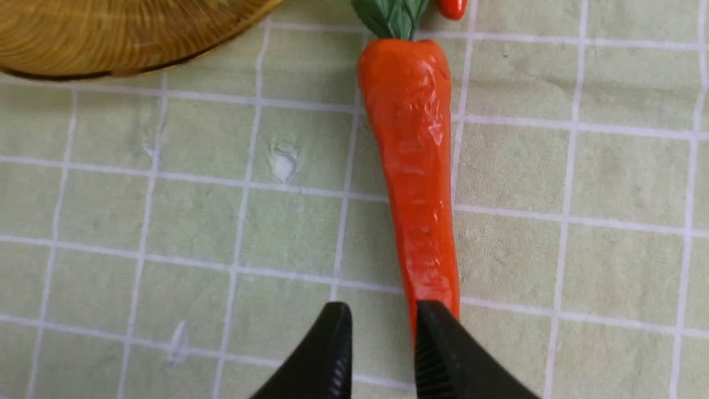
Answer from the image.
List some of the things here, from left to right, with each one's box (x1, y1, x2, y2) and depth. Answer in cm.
brown wicker basket: [0, 0, 282, 81]; 24.5 cm
orange toy carrot: [351, 0, 460, 342]; 19.4 cm

